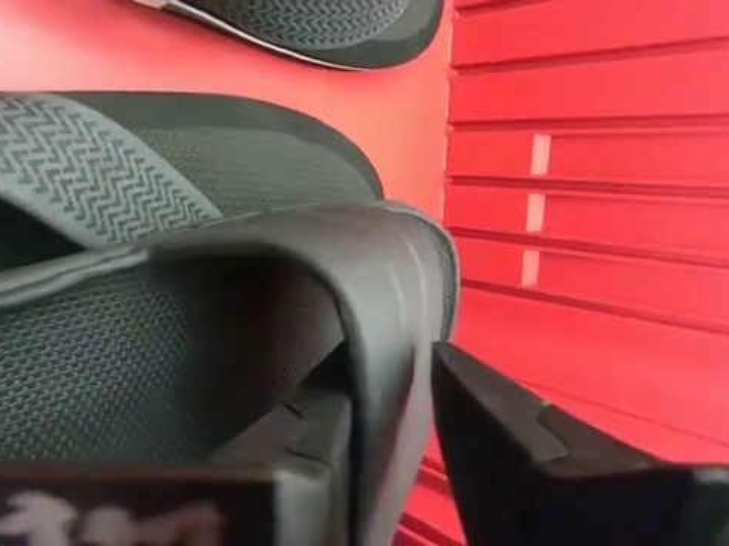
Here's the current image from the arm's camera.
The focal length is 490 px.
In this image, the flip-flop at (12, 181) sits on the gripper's left.
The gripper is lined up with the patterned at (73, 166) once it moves 0.069 m to the left and 0.041 m up.
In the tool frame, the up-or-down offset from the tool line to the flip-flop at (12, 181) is 0.040 m up.
